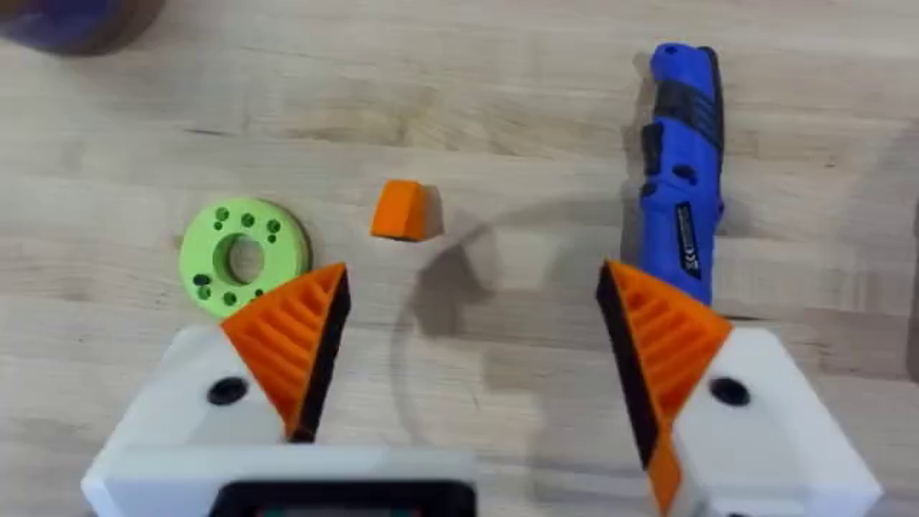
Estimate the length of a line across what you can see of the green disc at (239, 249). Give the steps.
Real size ≈ 9.1 cm
Endpoints: (183, 281), (294, 218)
Apparent size = √((294 − 183)² + (281 − 218)²) = 128 px
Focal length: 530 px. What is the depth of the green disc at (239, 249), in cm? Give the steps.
Depth = focal length × real size / apparent size = 530 × 9.1 / 128 = 37.7 cm
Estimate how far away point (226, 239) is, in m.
0.376
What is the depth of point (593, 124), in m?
0.384
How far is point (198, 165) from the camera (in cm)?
39.7
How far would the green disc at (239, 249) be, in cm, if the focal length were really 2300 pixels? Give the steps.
Depth = focal length × real size / apparent size = 2300 × 9.1 / 128 = 163.5 cm
